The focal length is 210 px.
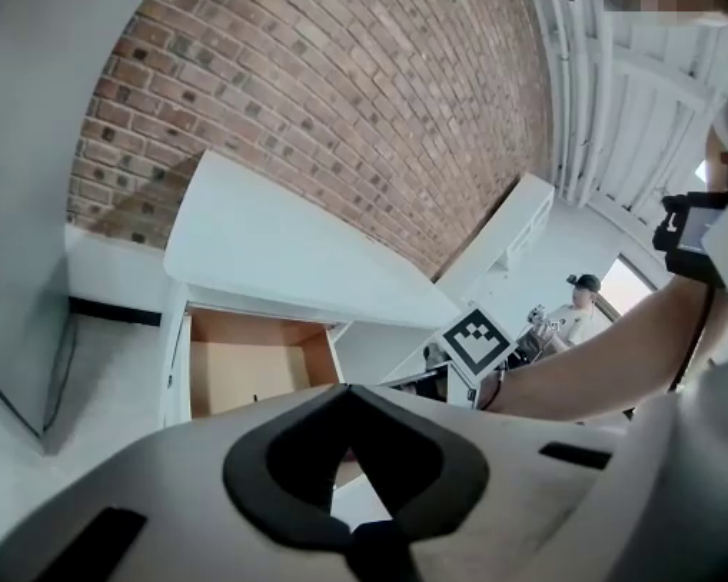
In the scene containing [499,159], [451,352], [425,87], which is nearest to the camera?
[451,352]

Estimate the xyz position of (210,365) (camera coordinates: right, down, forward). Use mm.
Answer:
(-274, 139, 328)

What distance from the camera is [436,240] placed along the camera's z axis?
149.7 centimetres

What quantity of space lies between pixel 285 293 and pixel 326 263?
168 millimetres

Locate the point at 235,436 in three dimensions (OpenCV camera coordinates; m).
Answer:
(-0.041, 0.049, 0.057)

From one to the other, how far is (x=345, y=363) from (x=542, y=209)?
6.289ft

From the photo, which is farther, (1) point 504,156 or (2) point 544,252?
(2) point 544,252

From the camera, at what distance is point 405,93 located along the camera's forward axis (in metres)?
0.658

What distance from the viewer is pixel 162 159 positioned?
1.346ft

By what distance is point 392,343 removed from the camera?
0.957 metres

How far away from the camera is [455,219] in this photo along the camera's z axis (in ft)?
4.740

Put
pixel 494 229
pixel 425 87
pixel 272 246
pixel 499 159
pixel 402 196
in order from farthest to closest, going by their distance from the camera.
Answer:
1. pixel 494 229
2. pixel 499 159
3. pixel 402 196
4. pixel 425 87
5. pixel 272 246

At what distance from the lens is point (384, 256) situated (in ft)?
2.858

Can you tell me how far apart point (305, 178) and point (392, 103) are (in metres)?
0.454

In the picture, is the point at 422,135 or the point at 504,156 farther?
the point at 504,156

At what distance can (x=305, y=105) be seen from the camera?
1.761 feet

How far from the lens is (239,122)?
1.555ft

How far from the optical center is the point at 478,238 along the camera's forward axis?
64.93 inches

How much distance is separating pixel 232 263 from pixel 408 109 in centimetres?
93.5

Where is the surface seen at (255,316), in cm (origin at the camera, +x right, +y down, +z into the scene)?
(-17.5, 4.3, 32.3)

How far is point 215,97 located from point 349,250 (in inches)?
23.48

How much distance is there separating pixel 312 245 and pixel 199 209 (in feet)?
0.730

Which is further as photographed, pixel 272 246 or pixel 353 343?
pixel 353 343
